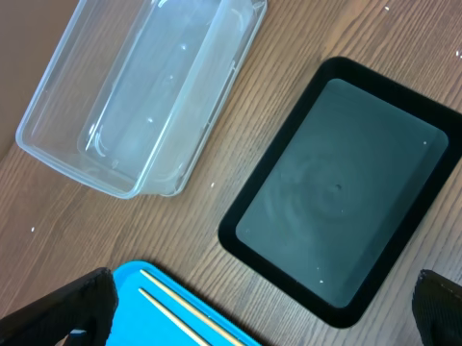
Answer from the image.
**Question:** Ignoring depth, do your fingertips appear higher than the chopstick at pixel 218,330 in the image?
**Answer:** Yes.

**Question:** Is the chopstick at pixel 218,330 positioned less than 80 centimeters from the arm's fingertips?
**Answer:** yes

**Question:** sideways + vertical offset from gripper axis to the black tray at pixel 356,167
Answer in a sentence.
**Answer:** To line the gripper up with the black tray at pixel 356,167 in its own frame, it should move 11.4 centimeters to the right and 8.5 centimeters down.

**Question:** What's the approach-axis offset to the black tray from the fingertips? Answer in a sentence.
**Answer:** The forward offset of the black tray from the gripper's fingertips along the tool axis is 28.2 centimeters.

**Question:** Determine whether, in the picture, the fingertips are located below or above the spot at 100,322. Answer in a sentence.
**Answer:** The fingertips appear above the spot at 100,322 in the picture.

